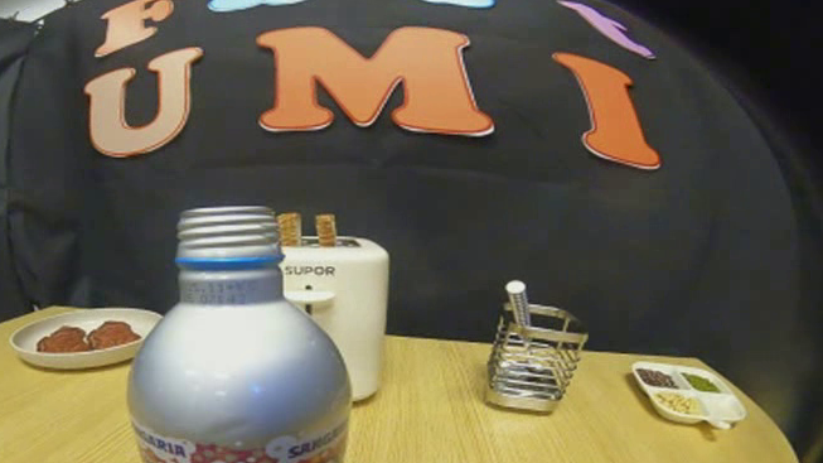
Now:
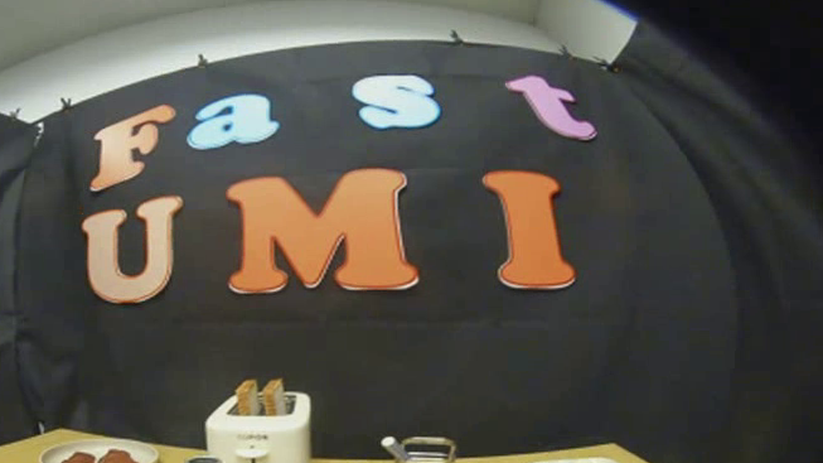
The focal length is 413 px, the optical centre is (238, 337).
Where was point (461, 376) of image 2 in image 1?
[540, 242]
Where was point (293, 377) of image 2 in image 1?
[345, 221]
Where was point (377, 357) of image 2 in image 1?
[444, 207]
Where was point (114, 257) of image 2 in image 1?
[120, 112]
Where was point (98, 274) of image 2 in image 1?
[102, 130]
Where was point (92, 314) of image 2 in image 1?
[95, 174]
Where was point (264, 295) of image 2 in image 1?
[304, 134]
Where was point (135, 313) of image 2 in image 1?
[145, 166]
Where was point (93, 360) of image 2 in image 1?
[100, 218]
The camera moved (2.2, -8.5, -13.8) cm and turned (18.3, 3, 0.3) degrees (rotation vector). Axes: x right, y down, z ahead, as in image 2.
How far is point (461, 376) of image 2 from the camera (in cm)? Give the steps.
In image 1: (540, 242)
Lens distortion: too large to triangulate
Depth by eye ≈ 67.8 cm
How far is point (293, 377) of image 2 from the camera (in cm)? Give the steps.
In image 1: (345, 221)
Lens distortion: too large to triangulate
Depth by eye ≈ 79.9 cm
